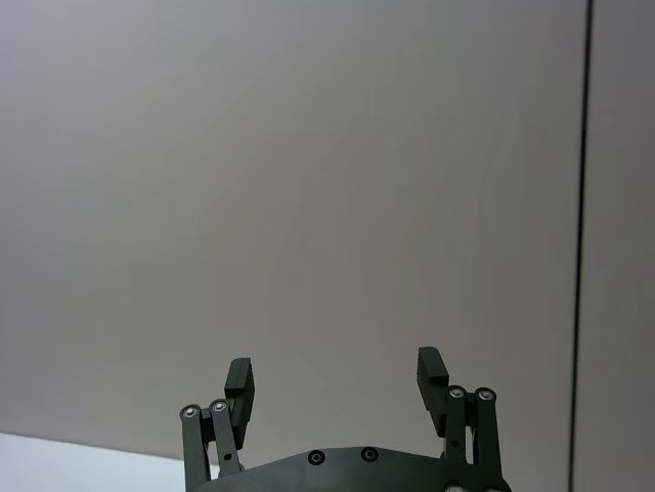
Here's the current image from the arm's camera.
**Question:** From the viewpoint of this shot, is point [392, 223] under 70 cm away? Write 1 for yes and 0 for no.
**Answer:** 1

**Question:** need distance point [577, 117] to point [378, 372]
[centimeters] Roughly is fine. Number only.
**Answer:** 30

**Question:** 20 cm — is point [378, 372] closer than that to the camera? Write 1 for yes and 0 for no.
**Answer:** 0

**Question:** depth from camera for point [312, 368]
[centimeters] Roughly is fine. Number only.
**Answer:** 44

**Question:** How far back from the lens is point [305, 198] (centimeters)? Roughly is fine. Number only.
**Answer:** 39

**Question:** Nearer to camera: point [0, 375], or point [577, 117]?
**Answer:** point [577, 117]

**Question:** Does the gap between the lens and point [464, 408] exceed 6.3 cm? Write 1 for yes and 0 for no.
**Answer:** 1

